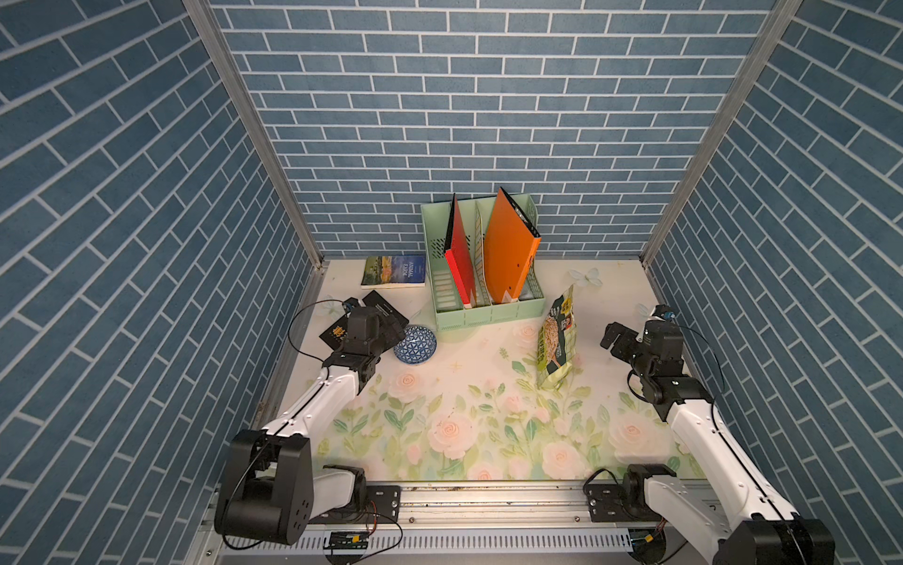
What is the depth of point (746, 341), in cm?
83.3
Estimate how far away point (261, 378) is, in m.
0.941
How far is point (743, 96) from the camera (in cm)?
83.3
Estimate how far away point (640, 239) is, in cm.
122.4
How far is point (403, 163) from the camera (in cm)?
98.8
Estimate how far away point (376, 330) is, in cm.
71.2
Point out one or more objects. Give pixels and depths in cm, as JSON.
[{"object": "landscape cover book", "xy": [380, 271], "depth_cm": 118.0}]
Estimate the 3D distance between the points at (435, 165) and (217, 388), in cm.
76.9
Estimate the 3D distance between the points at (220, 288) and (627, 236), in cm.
120.5
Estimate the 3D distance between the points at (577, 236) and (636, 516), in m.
0.814
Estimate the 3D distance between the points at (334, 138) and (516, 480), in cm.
96.9
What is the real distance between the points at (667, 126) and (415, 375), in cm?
94.3
